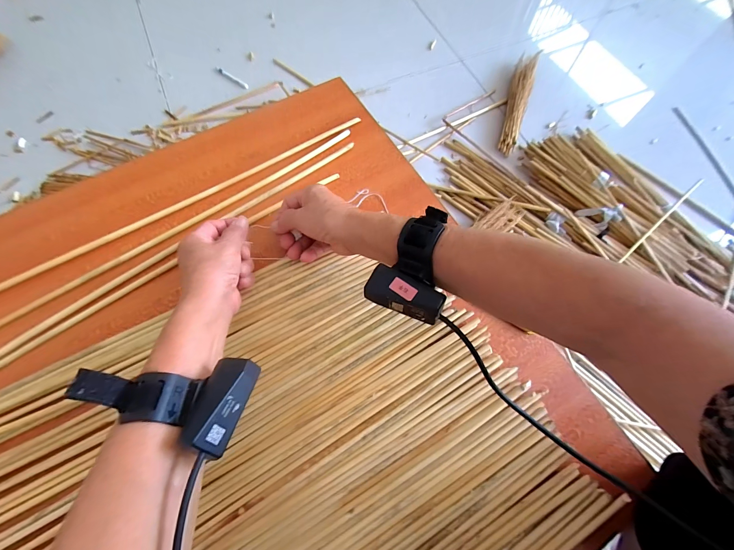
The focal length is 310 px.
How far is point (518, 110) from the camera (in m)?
0.780
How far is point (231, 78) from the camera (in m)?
0.853
